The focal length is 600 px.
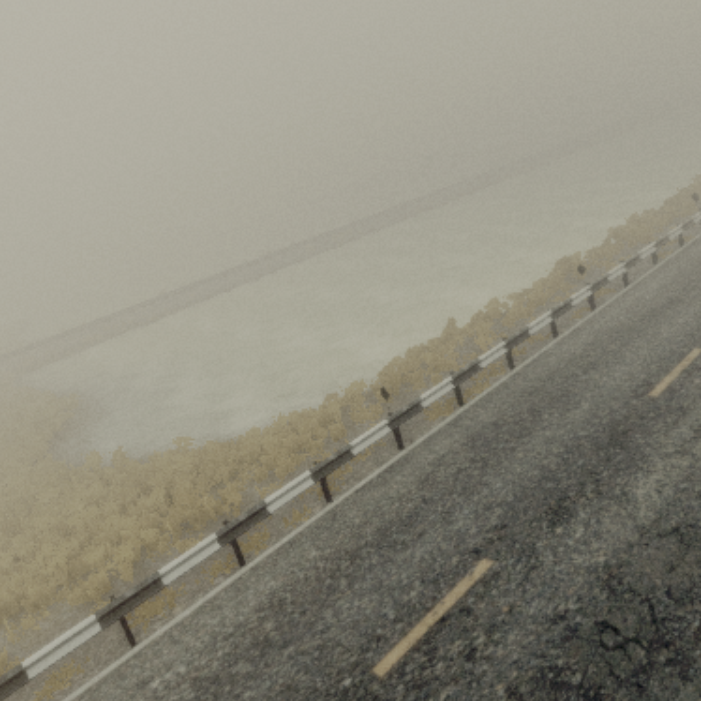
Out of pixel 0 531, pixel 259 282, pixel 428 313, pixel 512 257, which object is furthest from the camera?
pixel 259 282

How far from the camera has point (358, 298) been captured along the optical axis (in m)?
30.2

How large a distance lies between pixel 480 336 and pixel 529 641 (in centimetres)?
1002

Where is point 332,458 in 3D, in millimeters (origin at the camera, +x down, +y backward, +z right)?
(1973, -11553, -338)

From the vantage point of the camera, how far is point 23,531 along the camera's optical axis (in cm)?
1484

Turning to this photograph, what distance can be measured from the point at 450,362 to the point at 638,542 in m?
8.35

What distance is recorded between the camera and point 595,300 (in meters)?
18.2

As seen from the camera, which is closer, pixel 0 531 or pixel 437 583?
pixel 437 583

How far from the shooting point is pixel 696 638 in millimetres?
6869

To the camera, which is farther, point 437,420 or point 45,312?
point 45,312

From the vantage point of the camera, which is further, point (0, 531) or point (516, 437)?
point (0, 531)

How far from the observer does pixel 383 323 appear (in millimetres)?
24679

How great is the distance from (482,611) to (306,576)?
117 inches

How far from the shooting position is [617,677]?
6.71m

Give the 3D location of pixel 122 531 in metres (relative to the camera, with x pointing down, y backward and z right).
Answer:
(3.66, -12.80, -4.70)

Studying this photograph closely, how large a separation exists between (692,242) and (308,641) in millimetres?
18650

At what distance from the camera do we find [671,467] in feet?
31.2

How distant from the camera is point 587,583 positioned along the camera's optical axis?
7928 mm

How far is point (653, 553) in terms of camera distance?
26.5 feet

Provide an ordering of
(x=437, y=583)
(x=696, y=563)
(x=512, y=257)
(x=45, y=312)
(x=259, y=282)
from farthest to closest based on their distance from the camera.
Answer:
(x=45, y=312) → (x=259, y=282) → (x=512, y=257) → (x=437, y=583) → (x=696, y=563)
